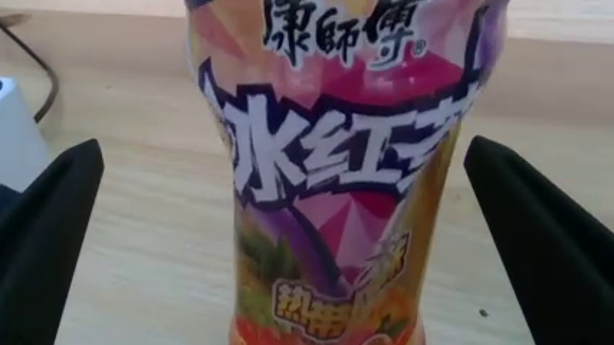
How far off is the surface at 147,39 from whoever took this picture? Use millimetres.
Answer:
435 millimetres
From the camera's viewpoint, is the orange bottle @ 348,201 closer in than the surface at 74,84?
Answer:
yes
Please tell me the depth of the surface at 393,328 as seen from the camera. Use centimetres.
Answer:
12.7 centimetres
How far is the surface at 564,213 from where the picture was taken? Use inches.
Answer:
3.9 inches
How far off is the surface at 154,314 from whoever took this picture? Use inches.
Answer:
7.8 inches
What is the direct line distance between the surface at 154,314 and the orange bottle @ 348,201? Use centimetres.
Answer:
14.3 centimetres
